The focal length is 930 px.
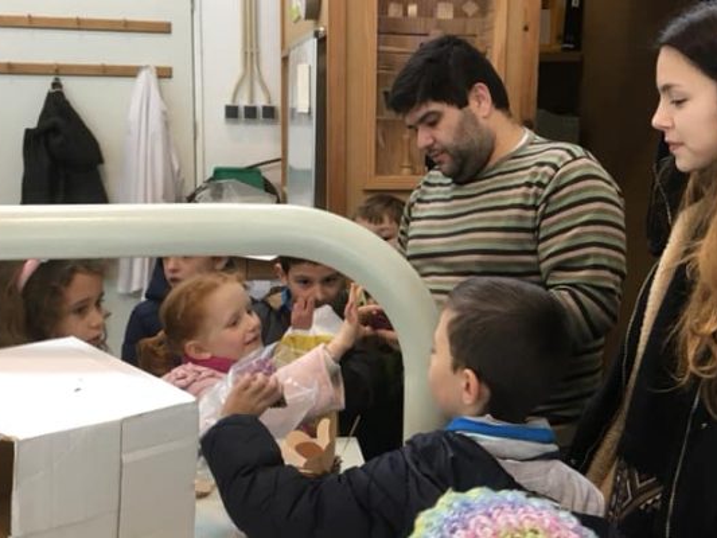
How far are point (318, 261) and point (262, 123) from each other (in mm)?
3438

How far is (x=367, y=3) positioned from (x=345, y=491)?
1932 mm

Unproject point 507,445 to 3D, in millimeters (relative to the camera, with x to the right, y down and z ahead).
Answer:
(172, 204, 1066)

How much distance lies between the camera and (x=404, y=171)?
280 cm

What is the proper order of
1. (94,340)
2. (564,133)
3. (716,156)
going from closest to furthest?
(716,156), (94,340), (564,133)

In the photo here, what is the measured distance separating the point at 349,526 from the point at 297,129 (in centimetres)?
267

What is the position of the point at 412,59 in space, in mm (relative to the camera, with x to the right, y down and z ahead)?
(109, -424, 1884)

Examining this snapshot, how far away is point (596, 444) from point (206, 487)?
1.89ft

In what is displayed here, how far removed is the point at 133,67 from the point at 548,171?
301cm

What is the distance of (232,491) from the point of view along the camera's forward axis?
1.02m

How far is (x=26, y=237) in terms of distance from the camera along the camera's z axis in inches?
34.8

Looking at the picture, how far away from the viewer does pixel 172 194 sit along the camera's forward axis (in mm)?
4313

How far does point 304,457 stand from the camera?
1.15 metres

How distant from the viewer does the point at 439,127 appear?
182cm

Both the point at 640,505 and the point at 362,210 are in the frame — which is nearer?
the point at 640,505

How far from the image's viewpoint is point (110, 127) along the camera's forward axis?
4325 mm

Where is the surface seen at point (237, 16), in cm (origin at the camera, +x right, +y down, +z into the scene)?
(-55, -115, 426)

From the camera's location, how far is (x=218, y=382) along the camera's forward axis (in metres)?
1.39

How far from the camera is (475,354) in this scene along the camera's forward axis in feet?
3.70

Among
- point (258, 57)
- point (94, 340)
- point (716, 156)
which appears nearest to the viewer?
point (716, 156)

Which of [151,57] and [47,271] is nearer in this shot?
[47,271]

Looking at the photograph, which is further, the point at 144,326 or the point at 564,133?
the point at 564,133

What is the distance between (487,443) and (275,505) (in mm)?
247
